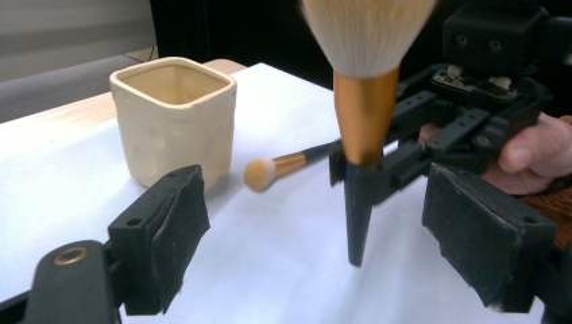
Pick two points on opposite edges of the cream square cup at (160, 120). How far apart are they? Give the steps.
Actual span ≈ 9.6 cm
Endpoints: (117, 118), (233, 126)
Apparent span = √((233 - 117)² + (126 - 118)²) = 116 px
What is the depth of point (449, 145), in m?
0.150
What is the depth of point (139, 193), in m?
0.281
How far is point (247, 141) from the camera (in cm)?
38.1
